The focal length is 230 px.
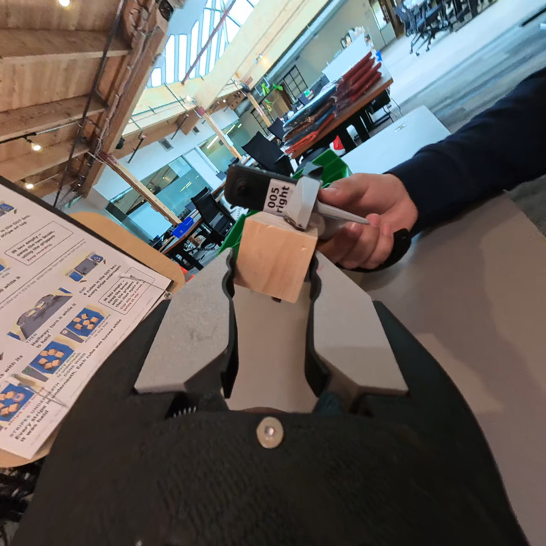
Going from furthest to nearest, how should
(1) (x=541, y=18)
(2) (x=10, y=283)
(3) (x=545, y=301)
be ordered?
(1) (x=541, y=18) > (2) (x=10, y=283) > (3) (x=545, y=301)

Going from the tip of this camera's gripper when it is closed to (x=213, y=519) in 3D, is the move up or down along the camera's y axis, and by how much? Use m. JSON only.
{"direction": "down", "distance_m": 0.056}

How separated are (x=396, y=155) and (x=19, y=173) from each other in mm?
6076

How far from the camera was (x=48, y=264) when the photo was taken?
36.1 cm

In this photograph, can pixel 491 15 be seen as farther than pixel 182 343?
Yes

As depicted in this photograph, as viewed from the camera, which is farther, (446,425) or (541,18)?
(541,18)

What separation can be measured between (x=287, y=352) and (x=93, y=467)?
0.271 metres

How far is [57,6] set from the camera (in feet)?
8.783

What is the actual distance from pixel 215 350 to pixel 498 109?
1.205 feet

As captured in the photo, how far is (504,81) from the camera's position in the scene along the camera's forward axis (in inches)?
76.52

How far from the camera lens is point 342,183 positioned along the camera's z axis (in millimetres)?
200

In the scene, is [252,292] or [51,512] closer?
[51,512]

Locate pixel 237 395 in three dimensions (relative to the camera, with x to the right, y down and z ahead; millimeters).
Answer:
(-47, 166, 308)

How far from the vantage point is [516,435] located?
0.136 metres

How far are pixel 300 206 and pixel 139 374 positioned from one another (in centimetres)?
11.0

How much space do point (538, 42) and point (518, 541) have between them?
12.039ft

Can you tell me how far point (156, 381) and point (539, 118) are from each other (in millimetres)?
383

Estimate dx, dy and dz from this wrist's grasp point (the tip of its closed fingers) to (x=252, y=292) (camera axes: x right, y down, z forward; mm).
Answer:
(-45, 57, 344)

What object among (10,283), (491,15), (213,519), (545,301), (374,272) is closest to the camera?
(213,519)

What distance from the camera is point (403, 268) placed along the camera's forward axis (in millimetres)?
275

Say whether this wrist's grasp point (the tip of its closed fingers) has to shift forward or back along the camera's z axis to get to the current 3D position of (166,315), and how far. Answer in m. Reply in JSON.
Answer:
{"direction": "back", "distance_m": 0.068}

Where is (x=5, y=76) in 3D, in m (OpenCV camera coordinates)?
(-3.332, -2.454, 2.854)

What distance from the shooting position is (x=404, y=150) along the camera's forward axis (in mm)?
494

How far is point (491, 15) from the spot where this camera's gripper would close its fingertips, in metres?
6.086

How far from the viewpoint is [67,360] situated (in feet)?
1.061

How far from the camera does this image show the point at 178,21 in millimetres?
2906

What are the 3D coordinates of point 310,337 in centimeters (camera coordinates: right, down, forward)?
(1.3, 2.2, 7.7)
